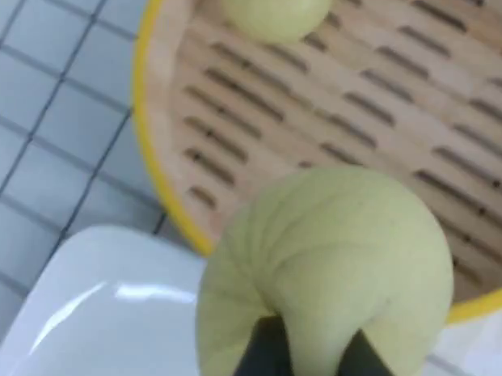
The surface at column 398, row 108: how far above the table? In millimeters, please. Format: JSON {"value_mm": 43}
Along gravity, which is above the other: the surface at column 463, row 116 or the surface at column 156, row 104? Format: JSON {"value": "surface at column 156, row 104"}
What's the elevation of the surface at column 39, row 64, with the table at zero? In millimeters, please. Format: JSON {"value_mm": 0}
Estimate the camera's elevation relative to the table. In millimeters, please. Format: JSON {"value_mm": 366}
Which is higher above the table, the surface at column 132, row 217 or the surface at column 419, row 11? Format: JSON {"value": "surface at column 419, row 11"}
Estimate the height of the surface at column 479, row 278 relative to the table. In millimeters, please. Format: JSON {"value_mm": 46}
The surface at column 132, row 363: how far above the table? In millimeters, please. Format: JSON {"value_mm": 16}
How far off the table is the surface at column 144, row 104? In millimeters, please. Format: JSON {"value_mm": 73}
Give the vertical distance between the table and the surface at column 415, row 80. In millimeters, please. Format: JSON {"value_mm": 42}
